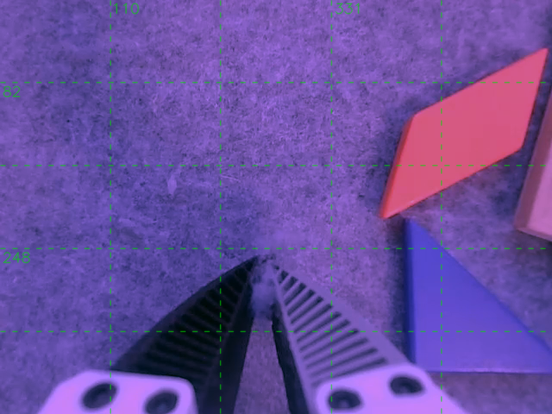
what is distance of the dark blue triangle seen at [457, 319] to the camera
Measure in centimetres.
11.7 cm

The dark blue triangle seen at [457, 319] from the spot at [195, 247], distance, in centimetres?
8.6 cm

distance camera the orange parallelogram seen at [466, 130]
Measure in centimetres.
12.1 cm

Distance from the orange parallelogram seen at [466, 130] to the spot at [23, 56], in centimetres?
15.7 cm

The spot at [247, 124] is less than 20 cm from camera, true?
yes

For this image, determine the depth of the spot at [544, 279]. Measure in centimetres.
12.5 cm

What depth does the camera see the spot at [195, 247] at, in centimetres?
13.4 cm

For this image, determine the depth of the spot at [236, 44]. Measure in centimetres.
13.9 cm

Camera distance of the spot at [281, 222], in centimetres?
13.3 cm

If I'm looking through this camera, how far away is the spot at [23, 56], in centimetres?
14.3 cm

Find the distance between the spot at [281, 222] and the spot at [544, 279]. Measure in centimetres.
8.7 cm

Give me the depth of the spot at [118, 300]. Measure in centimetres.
13.5 cm

